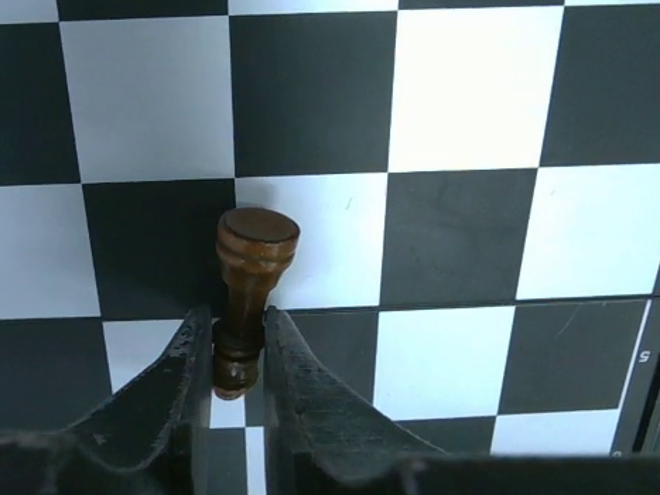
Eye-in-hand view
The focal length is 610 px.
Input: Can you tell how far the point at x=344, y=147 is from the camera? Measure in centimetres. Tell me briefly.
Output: The camera is separated from the point at x=344, y=147 by 14.2 centimetres.
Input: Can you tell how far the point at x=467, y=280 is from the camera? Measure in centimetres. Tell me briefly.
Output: The camera is separated from the point at x=467, y=280 by 16.1 centimetres.
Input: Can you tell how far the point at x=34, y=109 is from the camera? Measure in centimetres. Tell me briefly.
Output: The camera is separated from the point at x=34, y=109 by 12.7 centimetres.
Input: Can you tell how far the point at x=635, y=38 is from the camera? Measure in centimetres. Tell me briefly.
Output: The camera is separated from the point at x=635, y=38 by 14.2 centimetres.
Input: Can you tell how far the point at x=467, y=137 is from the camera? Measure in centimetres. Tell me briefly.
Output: The camera is separated from the point at x=467, y=137 by 14.5 centimetres.
